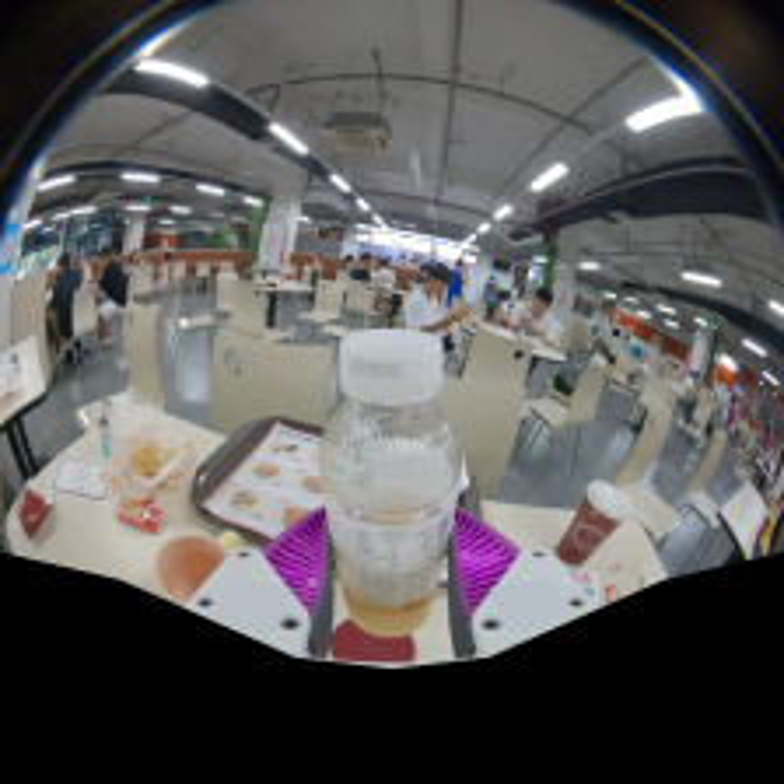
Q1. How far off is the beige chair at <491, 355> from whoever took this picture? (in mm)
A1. 1667 mm

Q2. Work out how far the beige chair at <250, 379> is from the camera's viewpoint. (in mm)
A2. 739 mm

